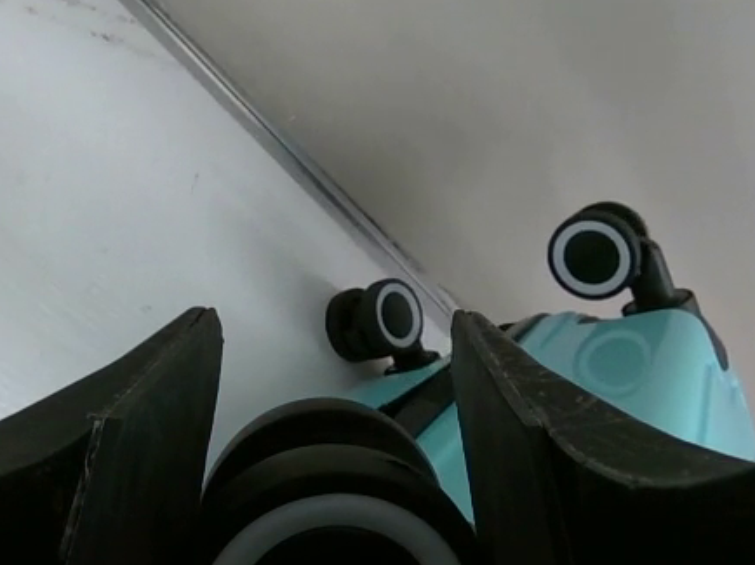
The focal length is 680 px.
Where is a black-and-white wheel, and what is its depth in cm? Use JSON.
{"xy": [338, 553], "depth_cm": 10.8}
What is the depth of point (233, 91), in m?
0.487
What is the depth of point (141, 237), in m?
0.381
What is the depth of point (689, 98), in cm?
44.3
